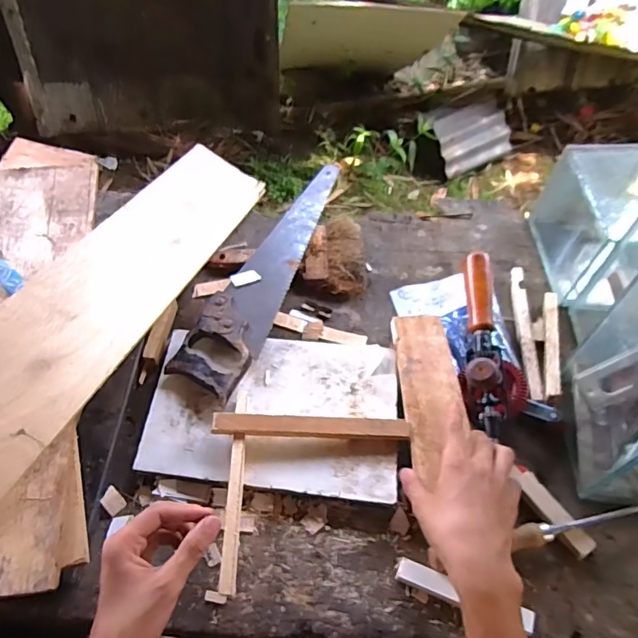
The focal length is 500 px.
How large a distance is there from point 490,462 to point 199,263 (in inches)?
16.37

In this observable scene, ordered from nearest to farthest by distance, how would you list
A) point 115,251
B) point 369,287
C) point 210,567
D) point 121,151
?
point 210,567, point 115,251, point 369,287, point 121,151

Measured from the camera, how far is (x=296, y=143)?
249.5cm

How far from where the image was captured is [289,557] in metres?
0.483

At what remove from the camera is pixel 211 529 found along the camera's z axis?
1.245 ft

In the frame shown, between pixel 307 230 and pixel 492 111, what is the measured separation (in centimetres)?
186.3

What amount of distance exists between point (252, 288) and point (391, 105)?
194.4cm

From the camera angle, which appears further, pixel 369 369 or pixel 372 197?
pixel 372 197

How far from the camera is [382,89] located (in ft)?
8.874

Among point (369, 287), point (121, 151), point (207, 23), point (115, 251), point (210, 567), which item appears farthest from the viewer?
point (121, 151)

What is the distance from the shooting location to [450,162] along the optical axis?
227.7 cm

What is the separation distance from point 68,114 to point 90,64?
0.243m

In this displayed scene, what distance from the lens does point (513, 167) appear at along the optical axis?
94.19 inches

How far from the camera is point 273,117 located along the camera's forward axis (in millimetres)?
2348

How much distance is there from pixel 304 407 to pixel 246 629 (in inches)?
9.15

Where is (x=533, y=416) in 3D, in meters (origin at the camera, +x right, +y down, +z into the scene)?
(0.235, 0.112, 0.576)

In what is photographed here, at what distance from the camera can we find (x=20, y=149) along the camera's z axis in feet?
2.507

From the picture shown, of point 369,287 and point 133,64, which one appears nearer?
point 369,287

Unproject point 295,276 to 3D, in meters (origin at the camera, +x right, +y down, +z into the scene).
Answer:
(-0.036, -0.055, 0.680)

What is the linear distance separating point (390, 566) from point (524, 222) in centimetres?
55.9

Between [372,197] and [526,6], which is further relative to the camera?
[526,6]

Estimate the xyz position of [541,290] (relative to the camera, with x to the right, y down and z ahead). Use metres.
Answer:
(0.298, -0.034, 0.720)

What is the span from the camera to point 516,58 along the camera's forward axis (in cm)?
257.3
